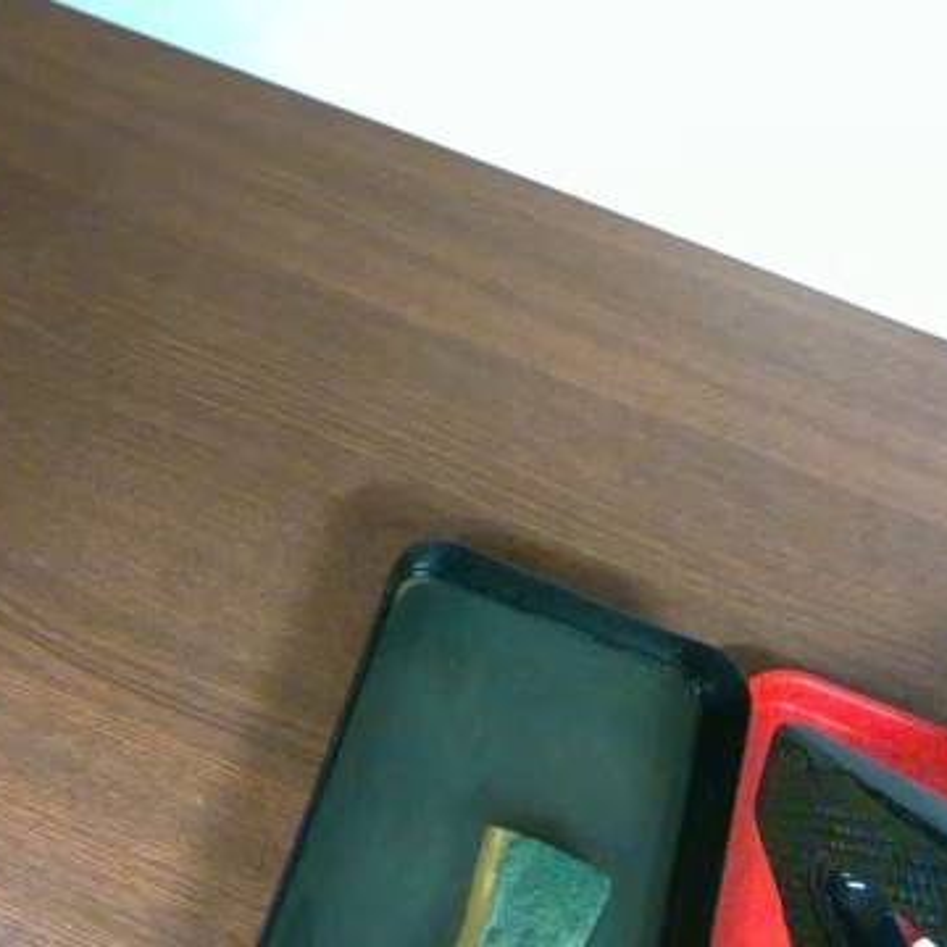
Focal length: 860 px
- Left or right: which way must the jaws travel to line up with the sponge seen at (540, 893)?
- right
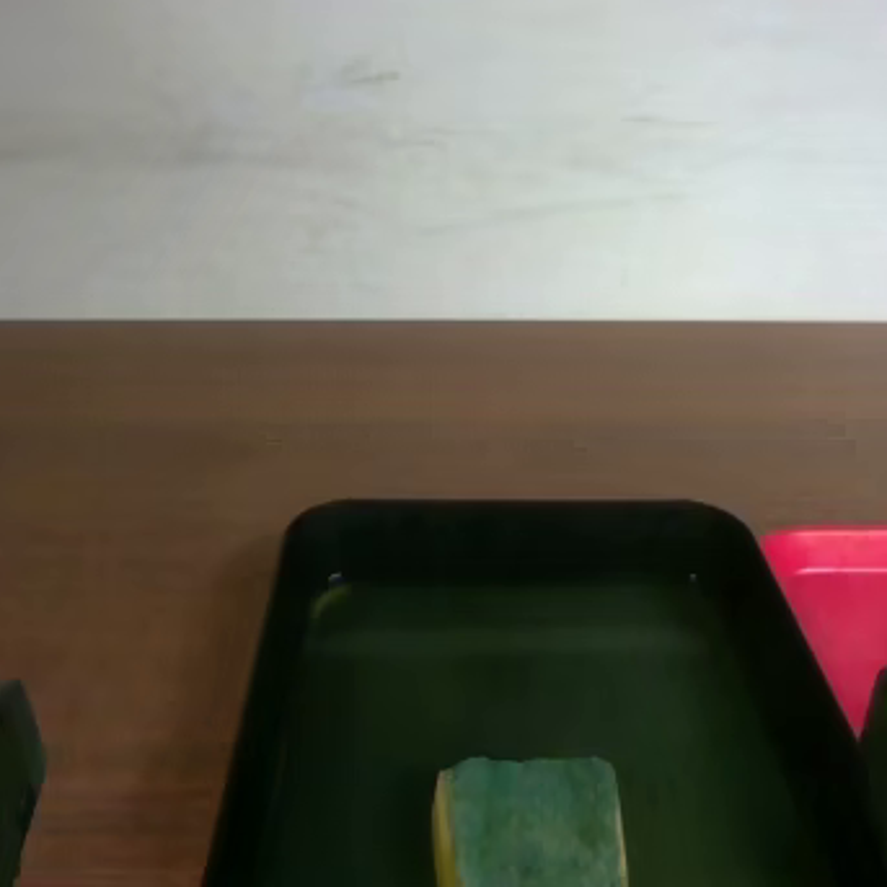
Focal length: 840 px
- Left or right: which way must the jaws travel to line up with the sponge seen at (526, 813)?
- right
